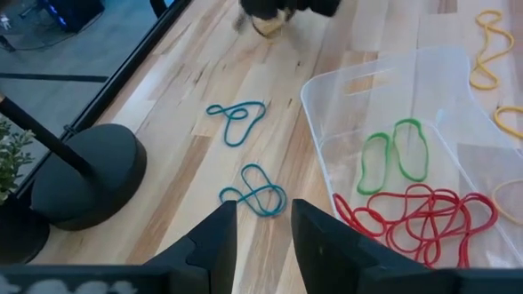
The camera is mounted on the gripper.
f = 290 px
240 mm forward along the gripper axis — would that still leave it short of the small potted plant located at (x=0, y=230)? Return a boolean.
false
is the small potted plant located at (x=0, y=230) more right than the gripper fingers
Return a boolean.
false
